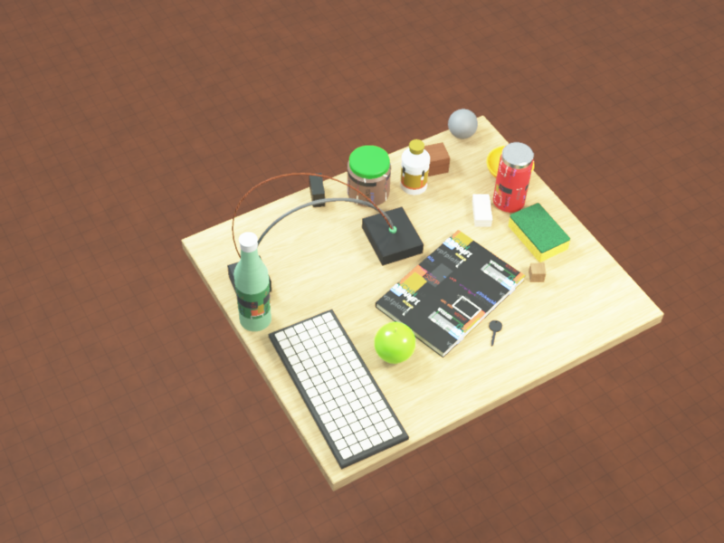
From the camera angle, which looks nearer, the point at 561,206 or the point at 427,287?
the point at 427,287

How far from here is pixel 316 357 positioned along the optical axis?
1.990m

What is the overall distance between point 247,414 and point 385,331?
113.9cm

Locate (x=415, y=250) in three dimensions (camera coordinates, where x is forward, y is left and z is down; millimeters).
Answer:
(2143, -104, -41)

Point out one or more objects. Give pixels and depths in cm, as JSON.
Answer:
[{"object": "block", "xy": [537, 272], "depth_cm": 210.6}]

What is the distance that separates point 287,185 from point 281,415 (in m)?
0.843

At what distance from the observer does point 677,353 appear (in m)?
3.170

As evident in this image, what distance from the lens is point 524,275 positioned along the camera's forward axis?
2.115 metres

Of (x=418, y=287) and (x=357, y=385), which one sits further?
(x=418, y=287)

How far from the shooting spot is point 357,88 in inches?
150.11

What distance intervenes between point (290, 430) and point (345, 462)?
3.744 feet

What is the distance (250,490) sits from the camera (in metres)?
2.879

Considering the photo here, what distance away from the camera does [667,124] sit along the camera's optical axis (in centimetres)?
373.8

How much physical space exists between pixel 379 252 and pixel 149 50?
2080 mm

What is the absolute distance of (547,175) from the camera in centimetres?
358.3

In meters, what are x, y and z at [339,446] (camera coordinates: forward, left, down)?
(1.881, 0.038, 0.296)

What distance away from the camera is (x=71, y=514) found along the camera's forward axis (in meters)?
2.826

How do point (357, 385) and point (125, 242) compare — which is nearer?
point (357, 385)
